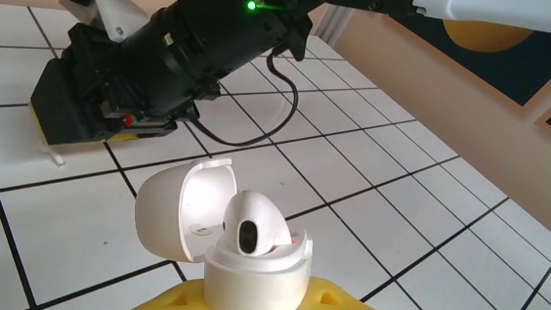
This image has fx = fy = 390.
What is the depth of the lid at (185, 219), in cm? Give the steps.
Actual size ≈ 2.0 cm
Endpoints: (185, 164), (185, 261)
Size in the image = 261 − 164 = 97 px
Depth = focal length × actual size ÷ size in the image = 390 × 2.0 ÷ 97 = 8.0 cm
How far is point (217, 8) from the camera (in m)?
0.217
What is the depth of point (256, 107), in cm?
52.6
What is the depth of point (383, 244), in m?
0.413
